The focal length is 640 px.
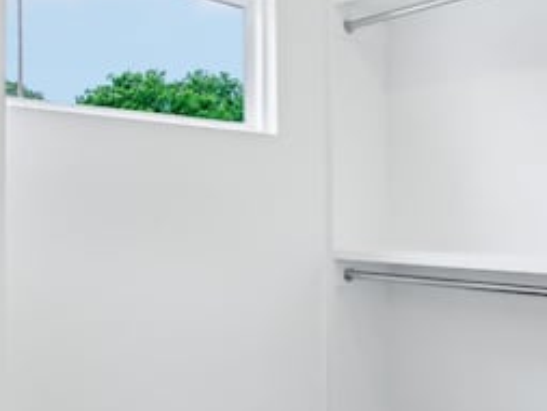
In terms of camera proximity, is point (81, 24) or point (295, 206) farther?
point (295, 206)

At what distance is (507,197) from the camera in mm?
2454

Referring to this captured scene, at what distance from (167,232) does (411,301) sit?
1.18 metres

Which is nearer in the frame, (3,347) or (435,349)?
(3,347)

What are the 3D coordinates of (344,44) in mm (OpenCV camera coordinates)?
(282, -649, 2609)

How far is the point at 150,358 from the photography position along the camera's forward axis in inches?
78.5

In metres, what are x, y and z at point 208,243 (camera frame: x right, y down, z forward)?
(-0.22, 0.13, 2.16)

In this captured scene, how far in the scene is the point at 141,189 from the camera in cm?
197

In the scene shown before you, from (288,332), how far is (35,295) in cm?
102

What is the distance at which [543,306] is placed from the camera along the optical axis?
2352mm

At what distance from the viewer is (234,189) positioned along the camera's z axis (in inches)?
87.9

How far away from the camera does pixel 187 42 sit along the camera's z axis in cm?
222

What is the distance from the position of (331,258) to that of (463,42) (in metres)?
1.00

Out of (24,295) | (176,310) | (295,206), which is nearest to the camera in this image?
(24,295)

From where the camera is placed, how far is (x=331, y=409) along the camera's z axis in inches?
101

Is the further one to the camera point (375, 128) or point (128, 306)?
point (375, 128)

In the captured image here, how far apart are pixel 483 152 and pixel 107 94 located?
1.44 metres

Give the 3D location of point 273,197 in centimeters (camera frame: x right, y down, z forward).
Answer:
(-1, -3, 237)

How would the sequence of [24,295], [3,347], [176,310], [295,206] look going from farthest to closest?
[295,206]
[176,310]
[24,295]
[3,347]

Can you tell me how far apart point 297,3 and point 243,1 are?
0.71ft

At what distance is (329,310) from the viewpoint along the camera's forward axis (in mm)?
2559

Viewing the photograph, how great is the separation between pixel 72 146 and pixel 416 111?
1.50 metres

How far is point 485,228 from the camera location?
2.51 m
